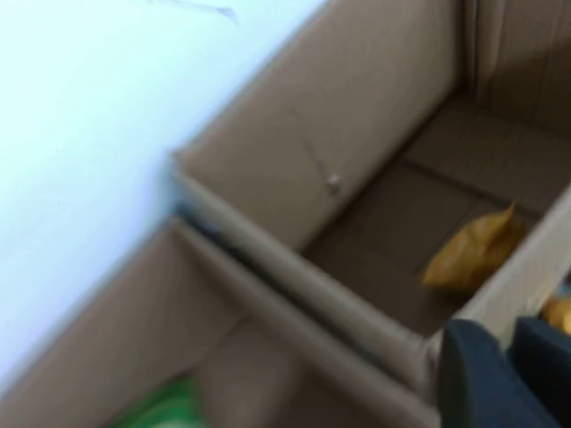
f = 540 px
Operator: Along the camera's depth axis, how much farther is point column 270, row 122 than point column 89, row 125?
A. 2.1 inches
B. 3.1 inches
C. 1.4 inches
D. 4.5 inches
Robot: B
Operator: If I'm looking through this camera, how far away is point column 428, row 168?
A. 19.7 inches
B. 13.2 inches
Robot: A
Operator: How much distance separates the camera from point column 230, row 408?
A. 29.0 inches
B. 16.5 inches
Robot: B
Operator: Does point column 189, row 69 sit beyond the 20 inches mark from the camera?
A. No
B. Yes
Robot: A
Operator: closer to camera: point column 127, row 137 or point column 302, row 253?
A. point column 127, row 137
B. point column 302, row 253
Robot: A
